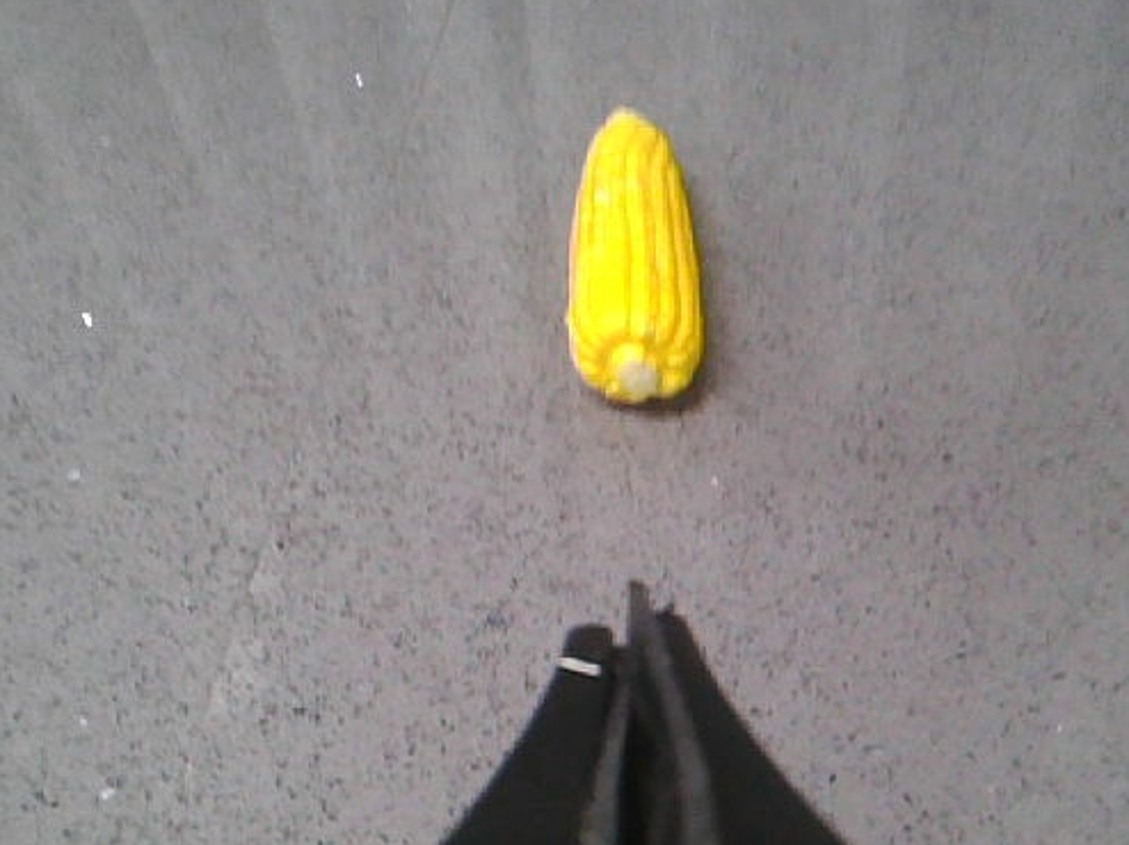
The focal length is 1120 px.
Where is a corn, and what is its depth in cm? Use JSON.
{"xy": [636, 325], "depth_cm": 39.6}
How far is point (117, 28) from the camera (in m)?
0.671
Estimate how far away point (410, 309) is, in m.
0.472
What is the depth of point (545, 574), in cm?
37.2
